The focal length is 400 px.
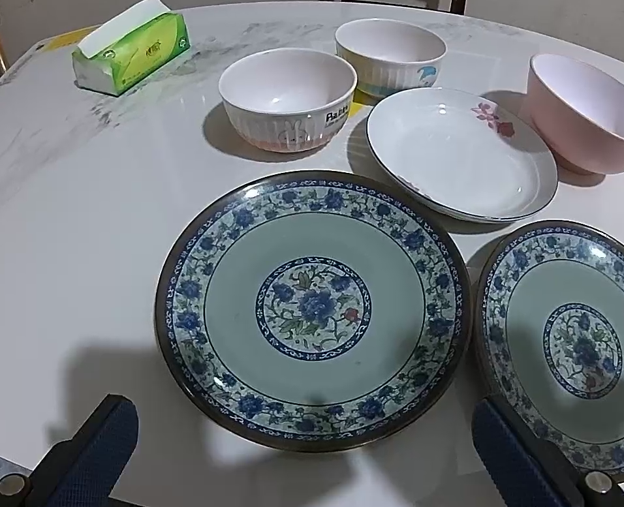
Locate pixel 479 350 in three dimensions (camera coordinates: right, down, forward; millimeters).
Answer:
(98, 55, 214)

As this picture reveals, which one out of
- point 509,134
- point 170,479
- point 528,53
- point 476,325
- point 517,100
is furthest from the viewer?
point 528,53

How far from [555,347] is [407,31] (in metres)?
0.36

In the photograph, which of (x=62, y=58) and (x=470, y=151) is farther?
(x=62, y=58)

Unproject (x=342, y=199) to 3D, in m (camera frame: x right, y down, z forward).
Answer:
(0.022, -0.040, 0.294)

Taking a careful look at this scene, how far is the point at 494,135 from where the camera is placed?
352 millimetres

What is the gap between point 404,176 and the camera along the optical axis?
324 millimetres

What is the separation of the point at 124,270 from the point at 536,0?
139.0 cm

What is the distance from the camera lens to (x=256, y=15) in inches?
21.81

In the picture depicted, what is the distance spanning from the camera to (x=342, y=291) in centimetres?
25.9

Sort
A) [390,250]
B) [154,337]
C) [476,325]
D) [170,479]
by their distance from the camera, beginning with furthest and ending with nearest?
[390,250] > [154,337] > [476,325] > [170,479]

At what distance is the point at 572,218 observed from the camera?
30.5 cm

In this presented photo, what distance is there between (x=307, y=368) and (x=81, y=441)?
6.57 inches

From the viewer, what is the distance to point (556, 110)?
0.940 ft

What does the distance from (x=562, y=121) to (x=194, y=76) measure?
15.79 inches

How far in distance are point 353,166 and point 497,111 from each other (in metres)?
0.16

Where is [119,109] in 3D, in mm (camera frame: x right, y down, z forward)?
(-222, -171, 408)

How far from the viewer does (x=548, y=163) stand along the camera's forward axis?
0.31 m

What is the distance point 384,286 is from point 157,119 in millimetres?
296

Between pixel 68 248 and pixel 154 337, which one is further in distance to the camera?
pixel 68 248

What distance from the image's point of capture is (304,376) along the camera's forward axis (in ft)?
0.74

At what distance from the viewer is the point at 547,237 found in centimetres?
27.0

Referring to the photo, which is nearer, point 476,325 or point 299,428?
point 299,428
